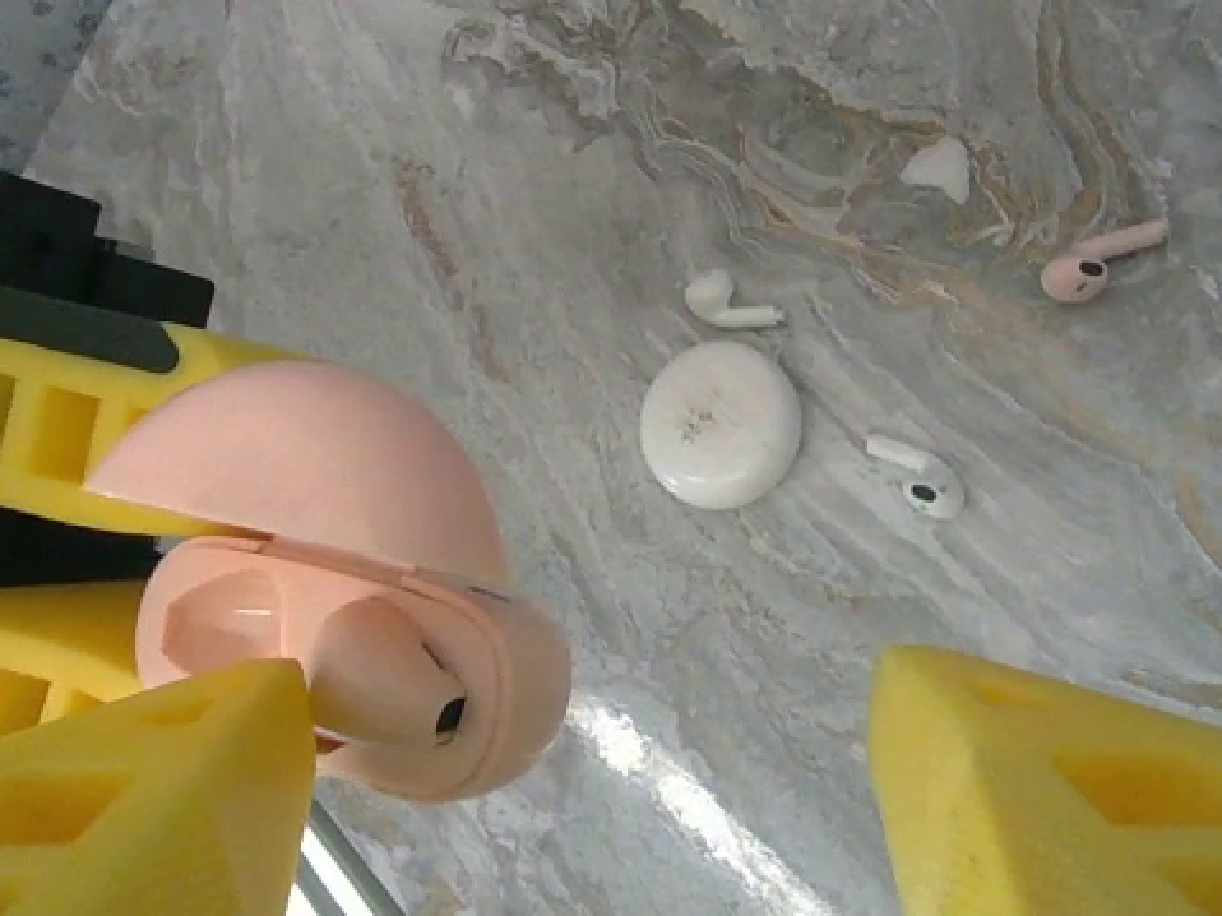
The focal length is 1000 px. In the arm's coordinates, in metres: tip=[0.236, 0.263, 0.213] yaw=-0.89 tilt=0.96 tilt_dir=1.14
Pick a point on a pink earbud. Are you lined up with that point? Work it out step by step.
Pink earbud: pixel (1077, 271)
Going straight down, the gripper lands at: (1016, 705)
Gap right in the picture ~ 0.036 m
Gap up in the picture ~ 0.101 m
Picture right, in the arm's axes = (cos(yaw), sin(yaw)) = (cos(-0.89), sin(-0.89)) = (0.629, -0.777)
Picture up, in the arm's axes = (-sin(yaw), cos(yaw)) = (0.777, 0.629)
Move = gap right * picture right + gap up * picture up = 0.036 * (0.629, -0.777) + 0.101 * (0.777, 0.629) = (0.101, 0.036) m
Target = tip + move = (0.236, 0.263) + (0.101, 0.036) = (0.337, 0.299) m
Length of the move = sqrt(0.101**2 + 0.036**2) = 0.107 m
Lined up (within 0.02 m)? 0.107 >= 0.02, so no
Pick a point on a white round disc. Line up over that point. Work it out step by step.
White round disc: pixel (720, 422)
Going straight down, the gripper lands at: (1016, 705)
Gap right in the picture ~ -0.063 m
Gap up in the picture ~ 0.078 m
Picture right, in the arm's axes = (cos(yaw), sin(yaw)) = (cos(-0.89), sin(-0.89)) = (0.629, -0.777)
Picture up, in the arm's axes = (-sin(yaw), cos(yaw)) = (0.777, 0.629)
Move = gap right * picture right + gap up * picture up = -0.063 * (0.629, -0.777) + 0.078 * (0.777, 0.629) = (0.021, 0.098) m
Target = tip + move = (0.236, 0.263) + (0.021, 0.098) = (0.257, 0.361) m
Length of the move = sqrt(0.021**2 + 0.098**2) = 0.100 m
Already lined up (within 0.02 m)? 0.100 >= 0.02, so no
